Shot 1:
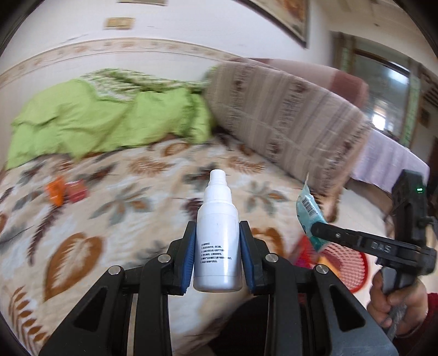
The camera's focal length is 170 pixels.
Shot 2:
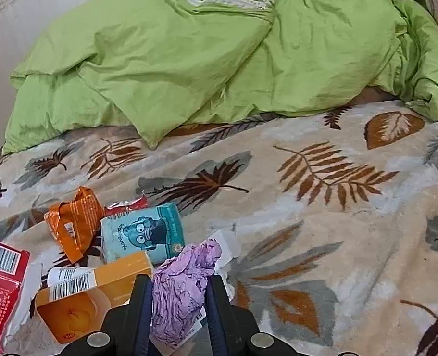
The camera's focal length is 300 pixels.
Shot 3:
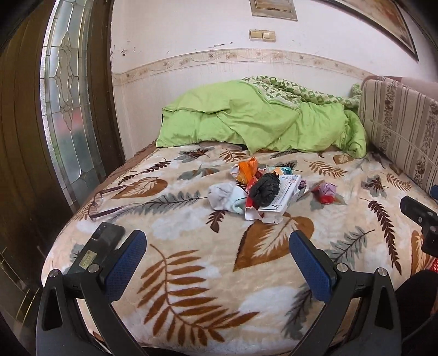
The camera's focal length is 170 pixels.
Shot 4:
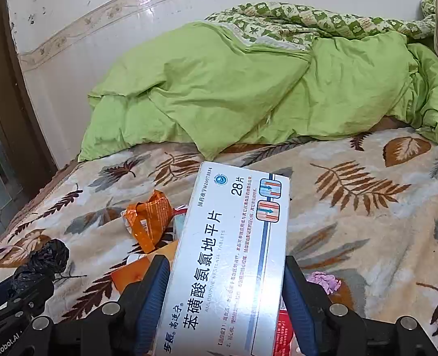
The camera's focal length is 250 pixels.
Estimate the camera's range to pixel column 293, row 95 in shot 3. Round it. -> Around 75 centimetres.
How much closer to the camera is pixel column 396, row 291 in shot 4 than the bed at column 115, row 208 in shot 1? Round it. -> 16 centimetres.
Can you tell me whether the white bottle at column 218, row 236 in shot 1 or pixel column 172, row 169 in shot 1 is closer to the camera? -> The white bottle at column 218, row 236 in shot 1.
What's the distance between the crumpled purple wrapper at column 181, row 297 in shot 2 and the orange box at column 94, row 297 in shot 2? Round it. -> Around 13 centimetres.
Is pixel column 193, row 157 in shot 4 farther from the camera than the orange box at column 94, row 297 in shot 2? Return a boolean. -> True
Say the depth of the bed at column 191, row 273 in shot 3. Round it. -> Around 21 centimetres.
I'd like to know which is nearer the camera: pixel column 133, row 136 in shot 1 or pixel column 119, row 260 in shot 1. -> Pixel column 119, row 260 in shot 1.
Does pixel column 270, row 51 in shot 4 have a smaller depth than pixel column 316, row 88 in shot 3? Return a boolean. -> True
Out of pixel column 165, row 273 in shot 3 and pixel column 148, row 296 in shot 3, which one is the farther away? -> Pixel column 165, row 273 in shot 3.
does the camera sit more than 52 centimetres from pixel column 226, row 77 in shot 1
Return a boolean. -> True
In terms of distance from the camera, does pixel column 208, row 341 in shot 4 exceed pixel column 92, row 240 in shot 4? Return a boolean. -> False
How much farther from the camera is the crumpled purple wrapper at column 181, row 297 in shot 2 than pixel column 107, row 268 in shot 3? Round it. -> 5 centimetres.
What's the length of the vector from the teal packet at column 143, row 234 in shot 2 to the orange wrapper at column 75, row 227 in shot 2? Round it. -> Around 9 centimetres.
